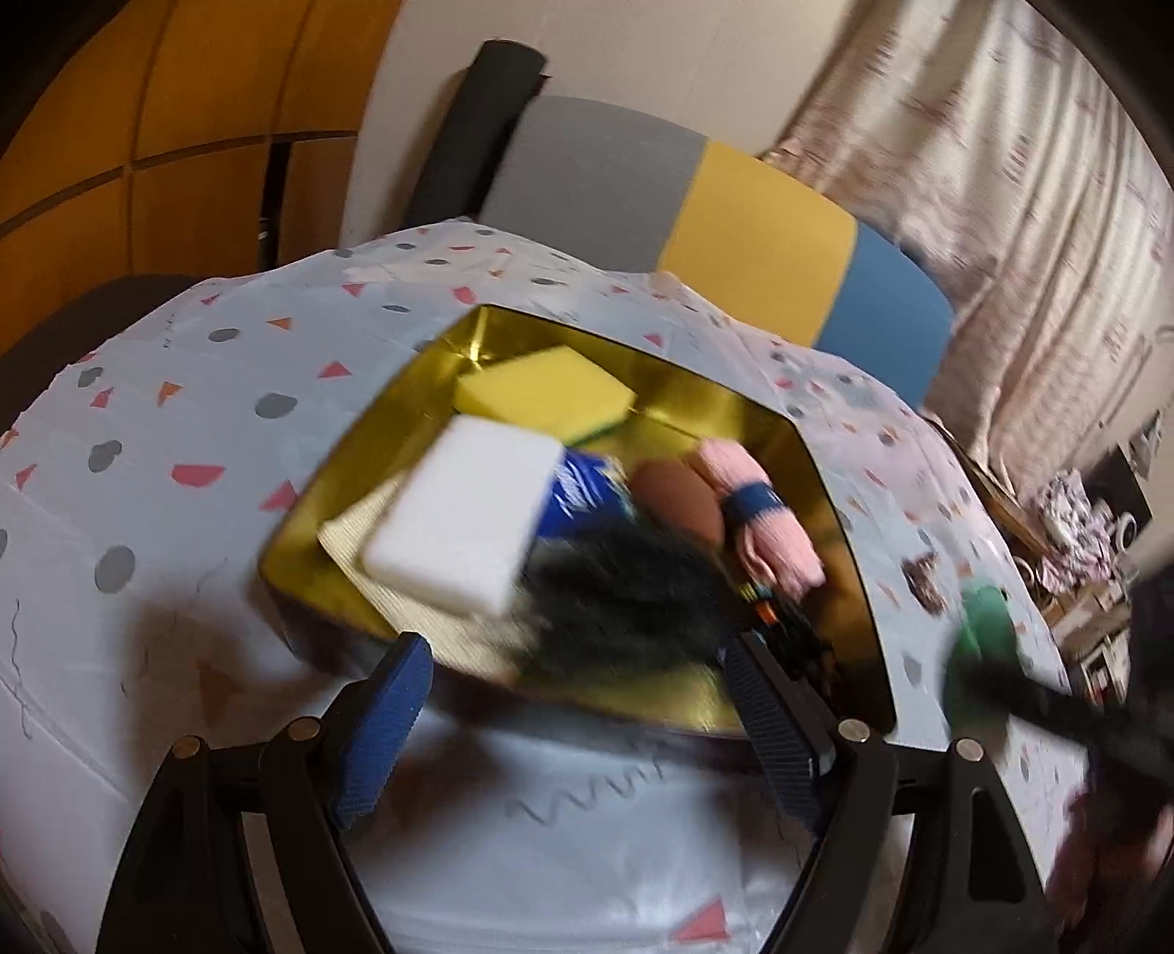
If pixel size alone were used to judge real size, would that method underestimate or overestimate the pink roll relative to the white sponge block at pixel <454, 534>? Underestimate.
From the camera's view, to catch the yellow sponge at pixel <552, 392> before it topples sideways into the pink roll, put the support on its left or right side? Right.
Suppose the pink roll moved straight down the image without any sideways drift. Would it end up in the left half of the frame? No.
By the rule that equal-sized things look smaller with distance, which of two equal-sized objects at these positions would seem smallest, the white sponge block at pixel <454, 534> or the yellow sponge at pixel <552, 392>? The yellow sponge.
